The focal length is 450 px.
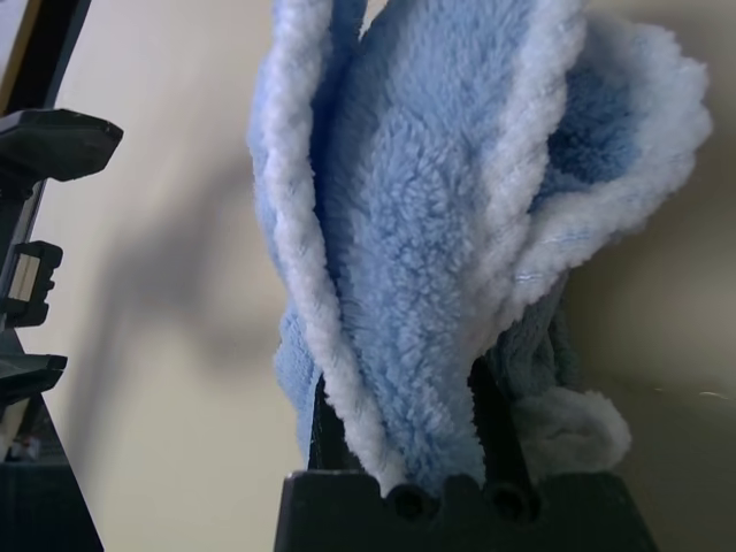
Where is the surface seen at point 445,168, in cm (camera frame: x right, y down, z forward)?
(1.3, -1.7, 7.1)

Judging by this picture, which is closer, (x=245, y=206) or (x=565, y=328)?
(x=565, y=328)

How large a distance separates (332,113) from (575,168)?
0.151 ft

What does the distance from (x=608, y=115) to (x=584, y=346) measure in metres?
0.053

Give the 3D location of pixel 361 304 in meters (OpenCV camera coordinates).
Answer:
(0.000, 0.005, 0.074)

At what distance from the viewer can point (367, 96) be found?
0.073 m

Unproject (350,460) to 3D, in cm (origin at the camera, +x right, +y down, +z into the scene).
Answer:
(-0.2, 3.1, 7.5)

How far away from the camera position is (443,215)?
0.235 feet

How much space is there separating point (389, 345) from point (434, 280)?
0.013 m

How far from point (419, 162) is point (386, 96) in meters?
0.012

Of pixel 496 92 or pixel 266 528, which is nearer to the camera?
pixel 496 92

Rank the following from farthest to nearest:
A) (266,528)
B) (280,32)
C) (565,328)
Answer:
1. (266,528)
2. (565,328)
3. (280,32)

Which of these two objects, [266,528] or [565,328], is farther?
[266,528]

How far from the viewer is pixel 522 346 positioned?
3.55 inches

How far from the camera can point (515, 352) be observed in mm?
90

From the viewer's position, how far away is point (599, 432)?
0.082 m

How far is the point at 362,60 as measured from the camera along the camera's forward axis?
0.074 meters

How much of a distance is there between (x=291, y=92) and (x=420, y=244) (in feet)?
0.099

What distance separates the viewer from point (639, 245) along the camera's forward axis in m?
0.102

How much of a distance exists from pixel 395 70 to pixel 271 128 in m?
0.022

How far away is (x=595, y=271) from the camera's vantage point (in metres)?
0.108

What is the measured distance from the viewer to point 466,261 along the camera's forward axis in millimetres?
73

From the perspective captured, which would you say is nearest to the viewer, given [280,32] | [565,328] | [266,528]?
[280,32]
